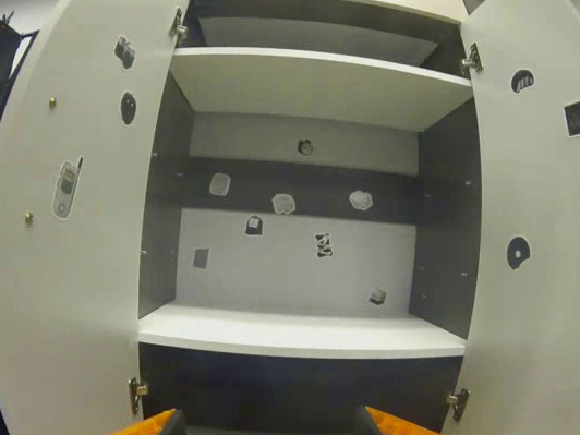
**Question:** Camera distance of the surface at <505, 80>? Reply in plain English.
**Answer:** The picture puts the surface at <505, 80> at a depth of 39.1 cm.

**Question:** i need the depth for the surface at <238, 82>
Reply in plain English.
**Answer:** The distance from the camera to the surface at <238, 82> is 55.7 cm.

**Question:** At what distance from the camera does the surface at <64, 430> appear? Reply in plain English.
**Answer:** The z-distance from the camera to the surface at <64, 430> is 18.6 cm.

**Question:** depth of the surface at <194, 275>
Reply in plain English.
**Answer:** Measured from the camera, the surface at <194, 275> is 66.7 cm away.

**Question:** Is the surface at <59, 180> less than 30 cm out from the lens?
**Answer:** yes

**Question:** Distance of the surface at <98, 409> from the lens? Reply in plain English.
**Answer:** The distance between the lens and the surface at <98, 409> is 25.3 cm.

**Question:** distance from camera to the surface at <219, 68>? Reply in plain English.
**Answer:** Looking through the camera, the surface at <219, 68> is about 50.2 cm away.

